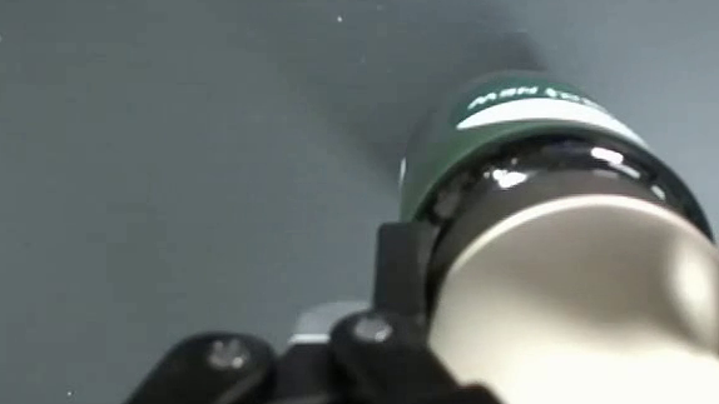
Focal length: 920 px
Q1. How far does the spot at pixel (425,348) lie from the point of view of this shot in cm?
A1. 12.0 centimetres

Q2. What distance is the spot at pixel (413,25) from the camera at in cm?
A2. 29.4 centimetres

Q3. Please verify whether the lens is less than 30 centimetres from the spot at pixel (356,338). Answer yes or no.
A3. yes

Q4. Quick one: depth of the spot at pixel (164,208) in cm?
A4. 32.1 centimetres

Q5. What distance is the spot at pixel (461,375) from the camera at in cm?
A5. 14.9 centimetres

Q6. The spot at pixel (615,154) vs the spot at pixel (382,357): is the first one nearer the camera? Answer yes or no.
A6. no

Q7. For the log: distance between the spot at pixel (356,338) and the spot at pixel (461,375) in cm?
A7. 3.3 centimetres

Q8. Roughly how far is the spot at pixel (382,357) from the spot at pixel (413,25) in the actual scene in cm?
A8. 19.3 centimetres

